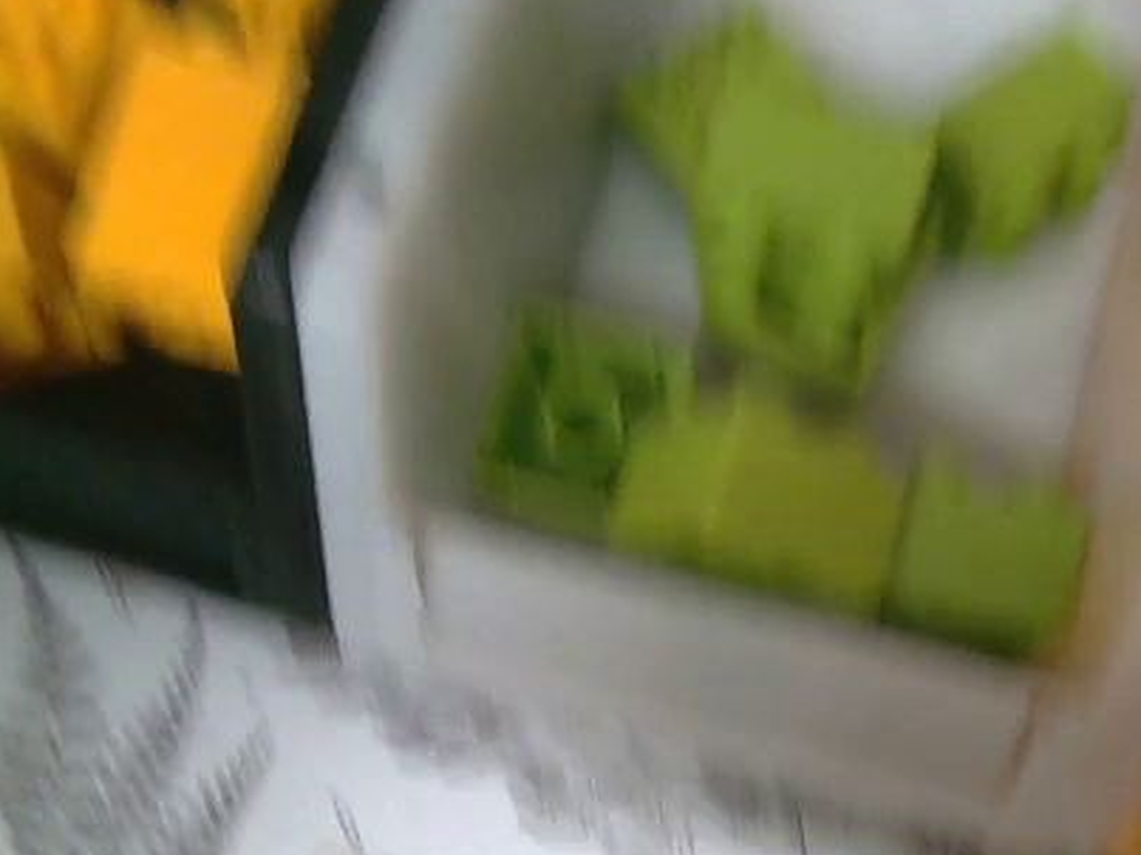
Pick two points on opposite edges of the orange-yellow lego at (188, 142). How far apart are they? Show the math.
Real span ≈ 4.4 cm
Edges: (144, 331), (214, 36)
Span in pixels = sqrt((214 - 144)^2 + (331 - 36)^2) = 303 px
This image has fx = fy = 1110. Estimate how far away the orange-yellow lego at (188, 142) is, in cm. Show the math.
Depth = focal length * real span / span in pixels = 1110 * 4.4 / 303 = 16.1 cm
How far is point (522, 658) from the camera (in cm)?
17.1
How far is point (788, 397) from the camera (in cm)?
19.7
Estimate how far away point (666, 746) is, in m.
0.20
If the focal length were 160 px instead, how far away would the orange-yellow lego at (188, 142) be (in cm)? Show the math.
Depth = focal length * real span / span in pixels = 160 * 4.4 / 303 = 2.3 cm
